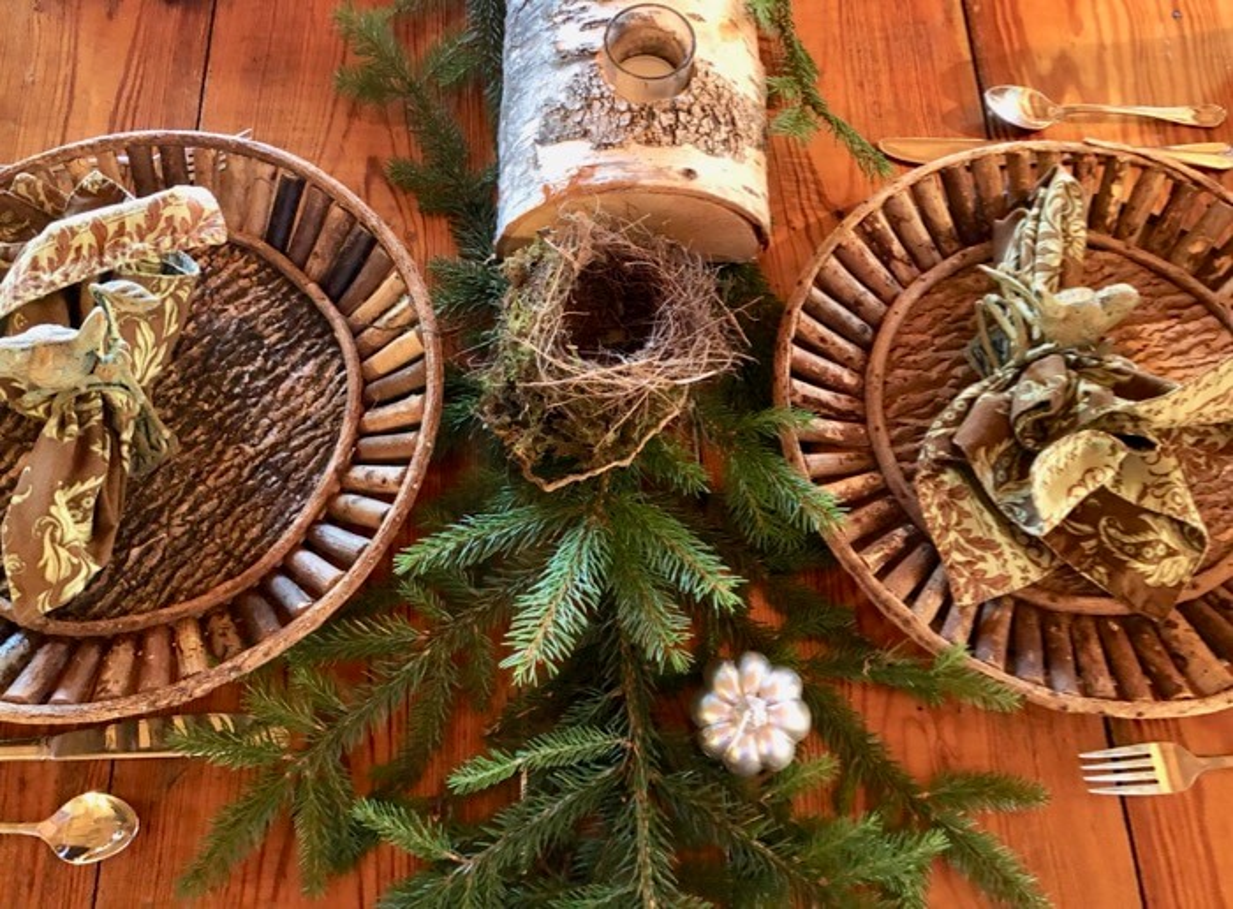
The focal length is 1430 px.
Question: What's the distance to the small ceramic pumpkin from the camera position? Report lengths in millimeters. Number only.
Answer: 743

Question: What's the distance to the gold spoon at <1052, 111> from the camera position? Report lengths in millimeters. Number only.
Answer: 955

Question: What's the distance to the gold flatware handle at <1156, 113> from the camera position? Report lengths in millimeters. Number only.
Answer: 958

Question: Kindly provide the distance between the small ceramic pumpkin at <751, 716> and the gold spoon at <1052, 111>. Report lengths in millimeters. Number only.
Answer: 478

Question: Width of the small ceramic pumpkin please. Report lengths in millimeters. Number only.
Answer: 64

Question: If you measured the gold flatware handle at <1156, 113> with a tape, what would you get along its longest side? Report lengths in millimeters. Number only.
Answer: 111

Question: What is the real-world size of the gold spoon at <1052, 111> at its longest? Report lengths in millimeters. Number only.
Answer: 160

